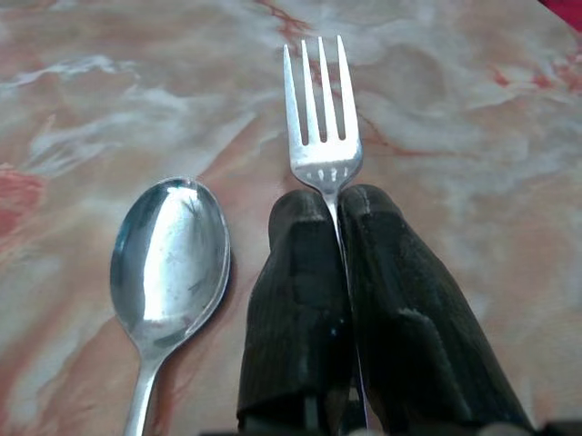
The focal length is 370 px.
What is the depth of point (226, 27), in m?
0.266
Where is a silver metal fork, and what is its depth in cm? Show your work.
Pixel: (324, 165)
Edge pixels: (289, 145), (359, 139)
Size in pixels = √((359 − 289)² + (145 − 139)²) = 70 px
Real size ≈ 2.6 cm
Depth = focal length × real size / size in pixels = 370 × 2.6 / 70 = 13.7 cm
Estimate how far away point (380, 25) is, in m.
0.266
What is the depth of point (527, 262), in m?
0.142
